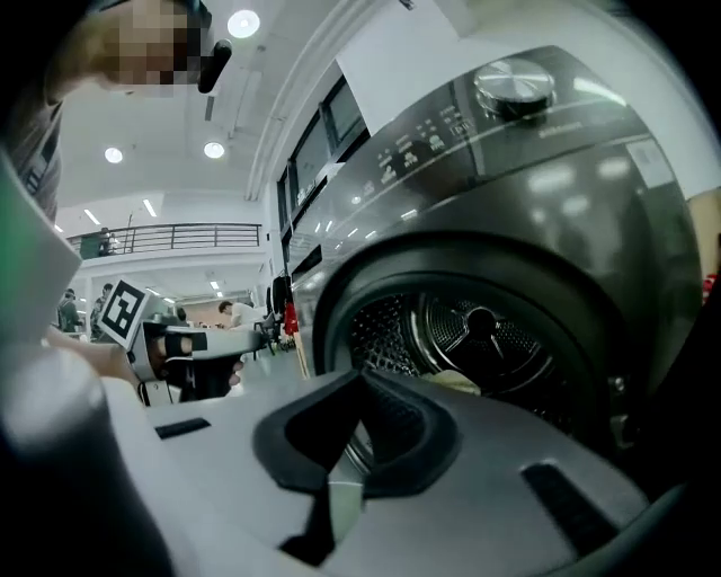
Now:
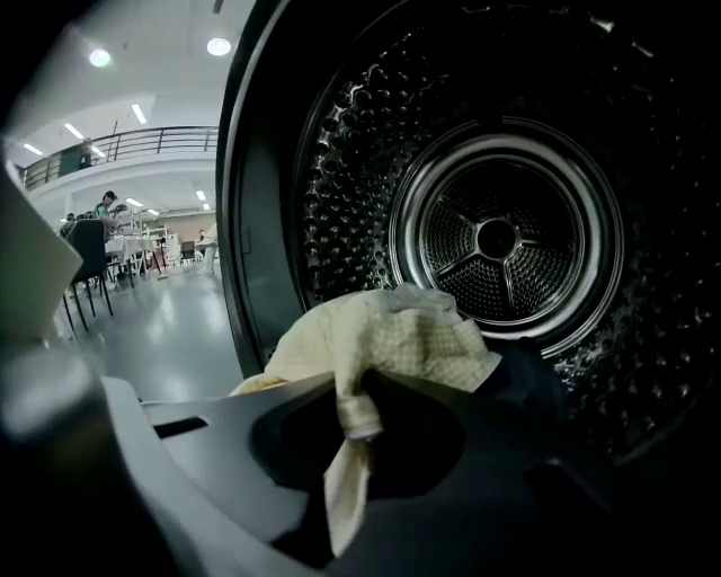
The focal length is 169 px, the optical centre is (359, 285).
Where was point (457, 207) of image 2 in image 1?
[449, 305]
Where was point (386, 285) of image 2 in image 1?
[411, 369]
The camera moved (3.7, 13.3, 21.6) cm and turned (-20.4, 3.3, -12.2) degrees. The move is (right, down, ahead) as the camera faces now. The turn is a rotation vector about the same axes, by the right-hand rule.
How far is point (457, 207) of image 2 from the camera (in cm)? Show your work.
In image 1: (449, 305)
Lens distortion: too large to triangulate
Estimated depth ≈ 39.4 cm
